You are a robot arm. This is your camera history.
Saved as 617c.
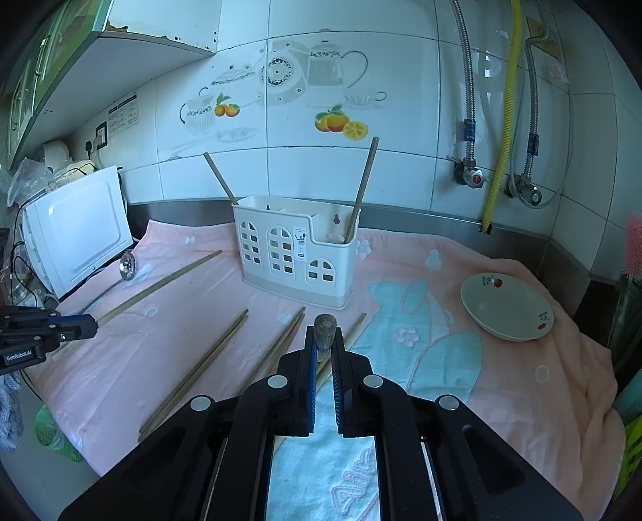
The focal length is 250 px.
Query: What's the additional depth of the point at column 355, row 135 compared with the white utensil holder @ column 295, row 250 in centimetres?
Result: around 6 centimeters
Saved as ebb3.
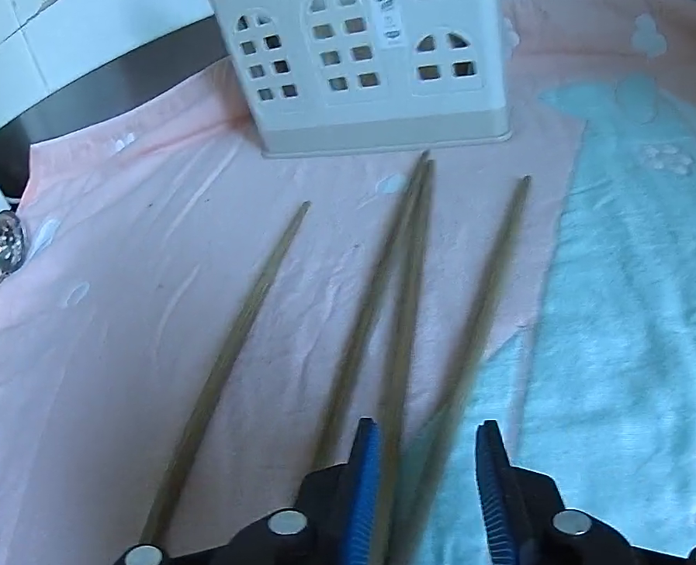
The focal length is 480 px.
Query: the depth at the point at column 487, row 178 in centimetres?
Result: around 26 centimeters
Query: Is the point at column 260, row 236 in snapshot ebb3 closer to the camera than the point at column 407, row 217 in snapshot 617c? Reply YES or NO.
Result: YES
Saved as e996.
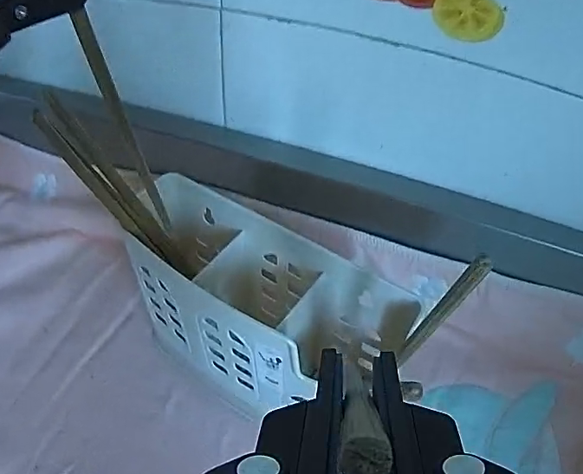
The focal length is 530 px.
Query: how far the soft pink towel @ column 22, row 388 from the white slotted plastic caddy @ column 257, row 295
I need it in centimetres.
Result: around 22 centimeters
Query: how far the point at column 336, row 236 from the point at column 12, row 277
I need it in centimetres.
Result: around 31 centimeters
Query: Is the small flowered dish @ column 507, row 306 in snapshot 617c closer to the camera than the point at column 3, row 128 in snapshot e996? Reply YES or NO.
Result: YES
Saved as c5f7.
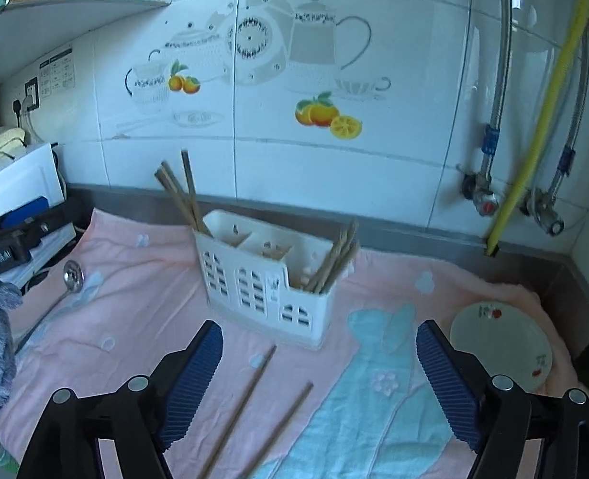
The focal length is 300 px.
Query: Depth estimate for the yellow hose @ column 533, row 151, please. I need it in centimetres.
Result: around 31 centimeters
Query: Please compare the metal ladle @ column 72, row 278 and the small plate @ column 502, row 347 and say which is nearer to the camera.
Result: the small plate
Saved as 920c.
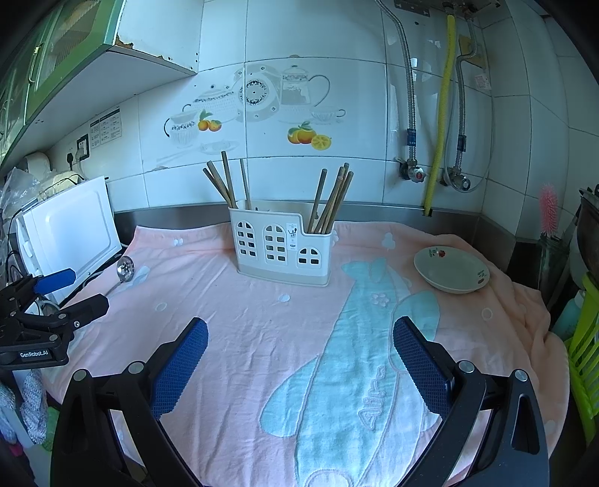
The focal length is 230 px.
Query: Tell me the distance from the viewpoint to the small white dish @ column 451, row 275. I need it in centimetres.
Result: around 43 centimeters
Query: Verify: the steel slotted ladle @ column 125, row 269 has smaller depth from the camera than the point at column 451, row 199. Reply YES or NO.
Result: YES
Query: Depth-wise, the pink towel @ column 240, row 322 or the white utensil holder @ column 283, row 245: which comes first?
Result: the pink towel
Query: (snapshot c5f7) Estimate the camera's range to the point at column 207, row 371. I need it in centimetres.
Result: around 10 centimeters
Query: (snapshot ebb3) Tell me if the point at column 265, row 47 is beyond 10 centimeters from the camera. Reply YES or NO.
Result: YES
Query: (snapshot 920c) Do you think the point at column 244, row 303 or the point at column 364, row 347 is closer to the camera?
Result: the point at column 364, row 347
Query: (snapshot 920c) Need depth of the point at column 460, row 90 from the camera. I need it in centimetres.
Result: around 34 centimeters
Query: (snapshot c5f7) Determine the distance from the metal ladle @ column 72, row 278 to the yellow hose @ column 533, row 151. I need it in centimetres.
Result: around 81 centimeters
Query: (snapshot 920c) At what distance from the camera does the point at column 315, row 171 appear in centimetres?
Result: around 52 centimeters
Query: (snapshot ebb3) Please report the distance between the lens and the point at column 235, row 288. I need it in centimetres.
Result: around 25 centimeters
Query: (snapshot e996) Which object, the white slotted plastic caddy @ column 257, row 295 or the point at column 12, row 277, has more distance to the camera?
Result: the point at column 12, row 277
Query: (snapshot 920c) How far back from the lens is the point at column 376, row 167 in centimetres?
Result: around 50 centimeters
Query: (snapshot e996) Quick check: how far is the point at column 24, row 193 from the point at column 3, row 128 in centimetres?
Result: around 8 centimeters
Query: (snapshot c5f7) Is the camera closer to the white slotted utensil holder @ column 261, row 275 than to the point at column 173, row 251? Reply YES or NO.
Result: YES
